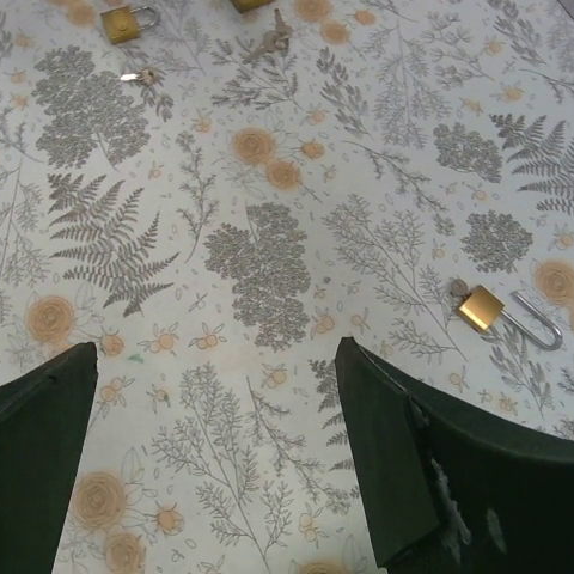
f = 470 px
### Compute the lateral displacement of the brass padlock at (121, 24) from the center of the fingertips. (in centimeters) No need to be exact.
Left by 10 centimeters.

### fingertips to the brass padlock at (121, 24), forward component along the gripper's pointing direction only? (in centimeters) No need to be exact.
42 centimeters.

